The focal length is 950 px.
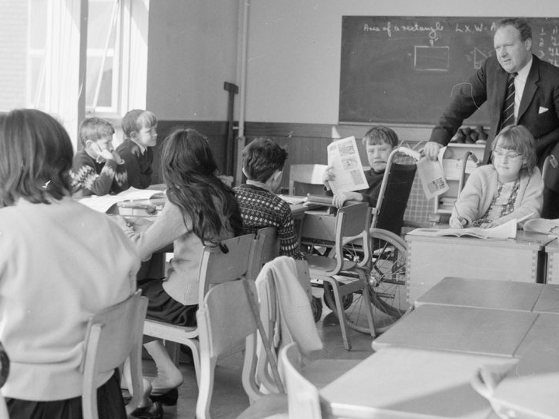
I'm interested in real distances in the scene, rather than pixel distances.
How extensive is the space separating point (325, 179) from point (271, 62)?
4.35 metres

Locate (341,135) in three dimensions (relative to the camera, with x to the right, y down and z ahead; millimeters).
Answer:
(621, -733, 9429)

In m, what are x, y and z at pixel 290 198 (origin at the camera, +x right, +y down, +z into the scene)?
(0.07, -0.07, 5.72)

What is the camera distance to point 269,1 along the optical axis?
9692 mm

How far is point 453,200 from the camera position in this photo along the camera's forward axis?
28.7 feet

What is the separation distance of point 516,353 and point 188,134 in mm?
1861

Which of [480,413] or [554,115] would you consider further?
[554,115]

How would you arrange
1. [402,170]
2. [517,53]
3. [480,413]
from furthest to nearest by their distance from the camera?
[402,170]
[517,53]
[480,413]

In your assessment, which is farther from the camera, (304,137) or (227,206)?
(304,137)

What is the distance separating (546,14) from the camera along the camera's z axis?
882 cm

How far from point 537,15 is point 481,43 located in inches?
22.4

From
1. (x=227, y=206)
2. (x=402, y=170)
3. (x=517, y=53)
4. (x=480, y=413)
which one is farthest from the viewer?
(x=402, y=170)

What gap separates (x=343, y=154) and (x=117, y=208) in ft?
4.95

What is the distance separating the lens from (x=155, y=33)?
7.97m

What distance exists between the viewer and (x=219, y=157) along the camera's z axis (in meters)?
9.49

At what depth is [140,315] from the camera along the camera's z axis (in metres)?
2.38

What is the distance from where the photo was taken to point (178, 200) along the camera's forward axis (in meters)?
3.55

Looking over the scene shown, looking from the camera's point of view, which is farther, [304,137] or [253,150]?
[304,137]

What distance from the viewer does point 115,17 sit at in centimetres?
777

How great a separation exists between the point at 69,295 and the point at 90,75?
18.2 feet

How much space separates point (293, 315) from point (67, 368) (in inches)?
26.8

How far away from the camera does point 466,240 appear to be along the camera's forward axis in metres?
3.81

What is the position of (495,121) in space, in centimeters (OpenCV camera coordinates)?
(111, -45, 490)
